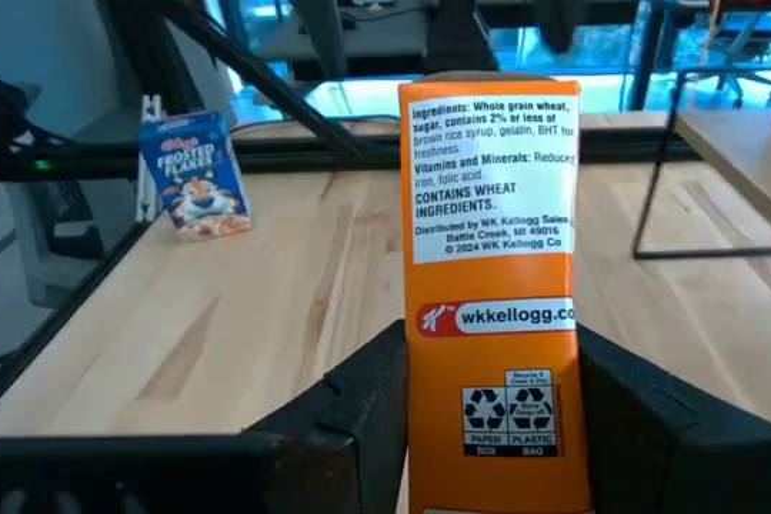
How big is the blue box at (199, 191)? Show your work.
Real span ~ 12.5 cm
Endpoints: (177, 116), (212, 235)
Span in pixels = sqrt((212 - 177)**2 + (235 - 116)**2) = 124 px
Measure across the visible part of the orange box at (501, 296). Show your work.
Real span ~ 3.2 cm
Endpoints: (406, 299), (572, 295)
Span in pixels = sqrt((572 - 406)**2 + (299 - 295)**2) = 166 px
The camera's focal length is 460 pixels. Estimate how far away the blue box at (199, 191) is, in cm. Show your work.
Distance = focal length * real span / span in pixels = 460 * 12.5 / 124 = 46.4 cm
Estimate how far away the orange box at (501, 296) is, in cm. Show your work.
Distance = focal length * real span / span in pixels = 460 * 3.2 / 166 = 8.9 cm
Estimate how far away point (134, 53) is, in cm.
52.5
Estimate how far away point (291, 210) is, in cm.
54.6
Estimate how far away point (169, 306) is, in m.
0.418
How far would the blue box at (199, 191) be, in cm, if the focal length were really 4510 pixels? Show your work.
Distance = focal length * real span / span in pixels = 4510 * 12.5 / 124 = 454.6 cm
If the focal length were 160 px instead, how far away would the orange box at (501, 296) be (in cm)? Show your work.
Distance = focal length * real span / span in pixels = 160 * 3.2 / 166 = 3.1 cm
